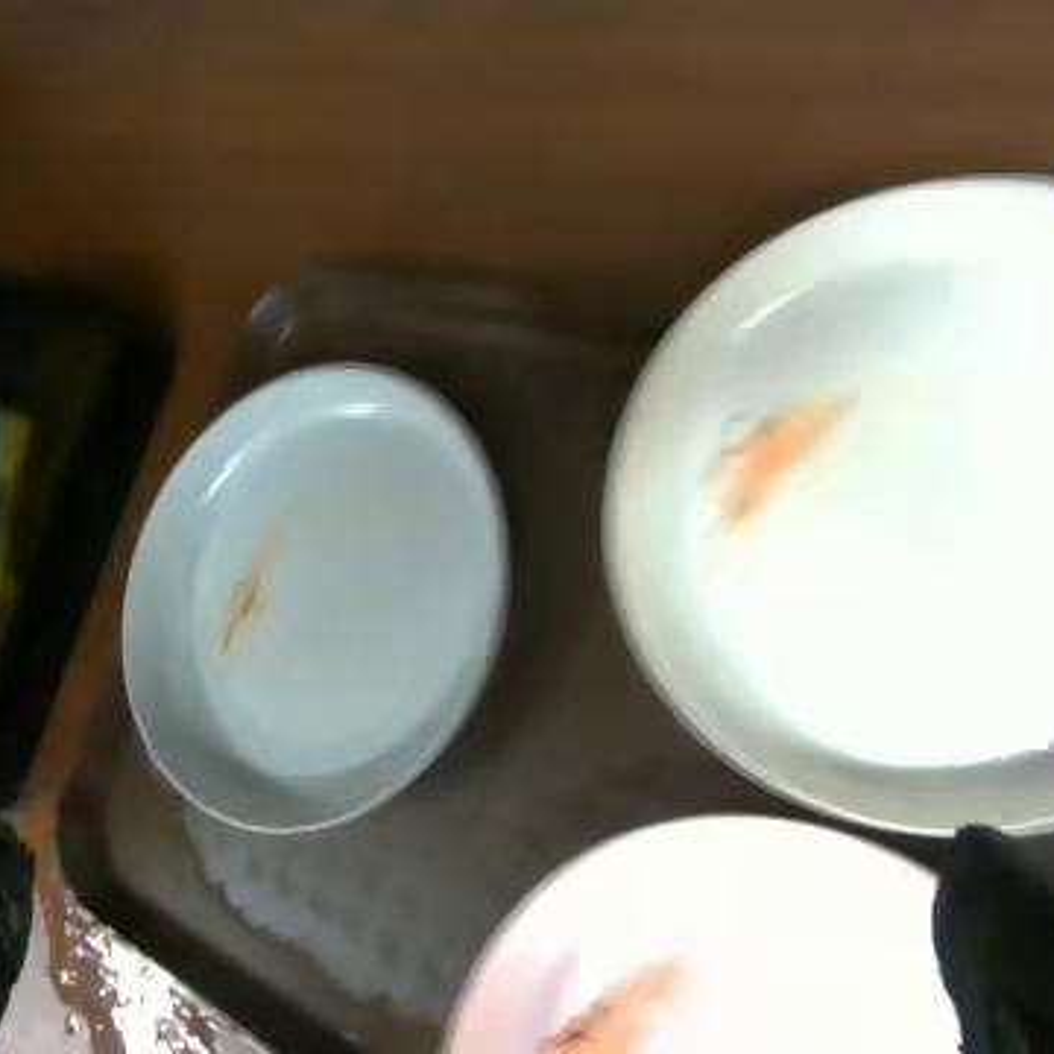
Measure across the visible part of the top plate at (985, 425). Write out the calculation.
Real size ≈ 16.9 cm
Edges: (906, 188), (1047, 753)
Apparent size = sqrt((1047 - 906)^2 + (753 - 188)^2) = 582 px
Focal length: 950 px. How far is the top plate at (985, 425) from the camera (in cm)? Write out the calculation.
Distance = focal length * real size / apparent size = 950 * 16.9 / 582 = 27.6 cm
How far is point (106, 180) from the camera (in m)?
0.552
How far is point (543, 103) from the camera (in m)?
0.415
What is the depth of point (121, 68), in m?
0.576
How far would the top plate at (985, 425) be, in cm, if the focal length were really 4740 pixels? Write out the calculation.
Distance = focal length * real size / apparent size = 4740 * 16.9 / 582 = 137.6 cm
